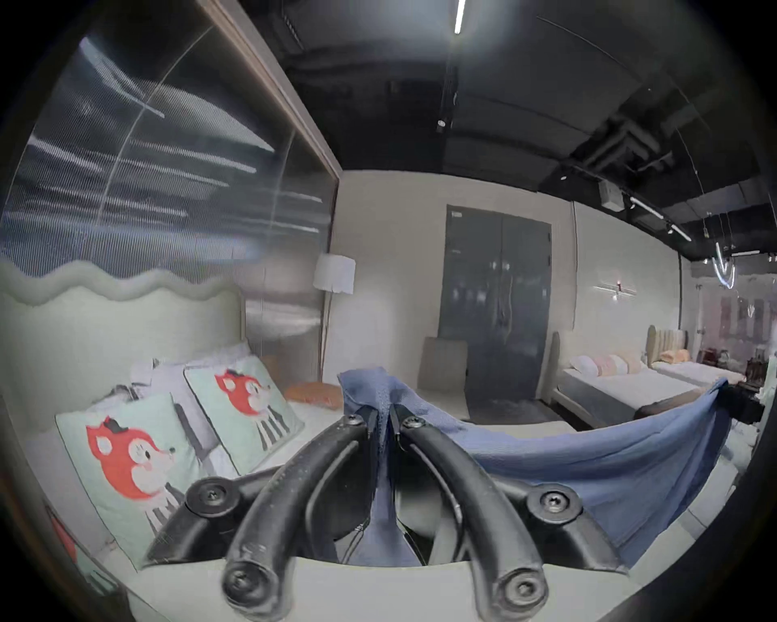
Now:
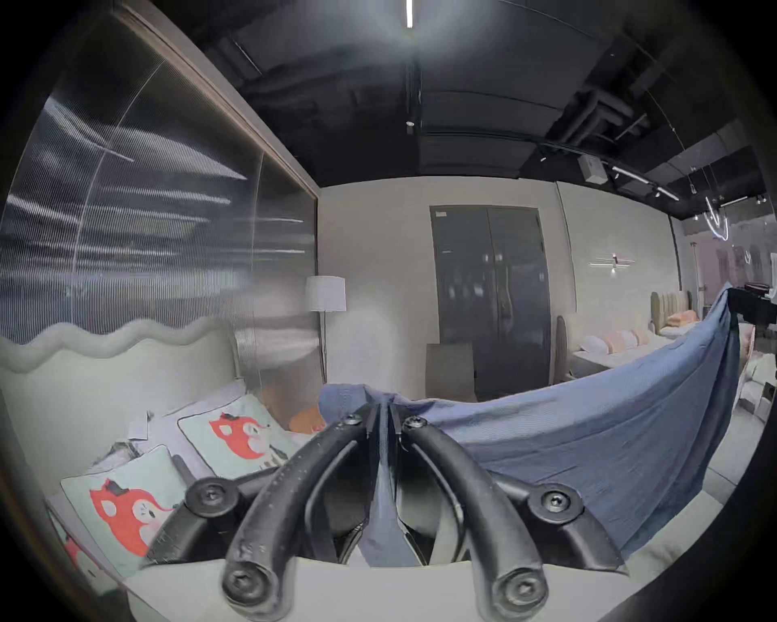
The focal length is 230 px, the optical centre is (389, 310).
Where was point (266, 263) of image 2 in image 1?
[282, 236]
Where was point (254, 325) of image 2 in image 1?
[263, 293]
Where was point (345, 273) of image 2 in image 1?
[356, 257]
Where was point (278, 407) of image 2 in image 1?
[273, 377]
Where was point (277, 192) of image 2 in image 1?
[301, 169]
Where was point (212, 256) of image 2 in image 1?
[234, 222]
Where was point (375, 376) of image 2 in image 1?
[373, 359]
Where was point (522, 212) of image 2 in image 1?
[535, 225]
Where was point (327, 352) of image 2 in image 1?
[328, 331]
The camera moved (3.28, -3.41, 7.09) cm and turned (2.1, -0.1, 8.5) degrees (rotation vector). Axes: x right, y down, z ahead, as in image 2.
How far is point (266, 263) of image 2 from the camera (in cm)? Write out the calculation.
Same point in image 1: (282, 236)
Lens distortion: too large to triangulate
Depth ≈ 162.3 cm
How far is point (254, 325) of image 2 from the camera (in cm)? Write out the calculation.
Same point in image 1: (263, 293)
Lens distortion: too large to triangulate
Depth ≈ 143.9 cm
